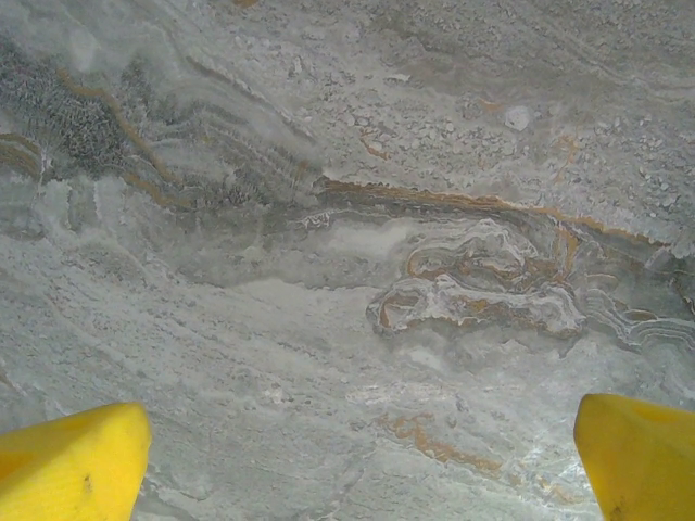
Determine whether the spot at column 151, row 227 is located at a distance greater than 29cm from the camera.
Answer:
no
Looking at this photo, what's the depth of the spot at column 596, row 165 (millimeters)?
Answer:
188mm
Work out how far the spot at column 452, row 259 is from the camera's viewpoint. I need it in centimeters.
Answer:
19.4cm
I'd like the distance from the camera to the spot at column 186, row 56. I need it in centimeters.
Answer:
16.8cm
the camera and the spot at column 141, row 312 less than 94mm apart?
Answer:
no
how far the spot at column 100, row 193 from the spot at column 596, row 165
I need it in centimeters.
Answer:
21.5cm
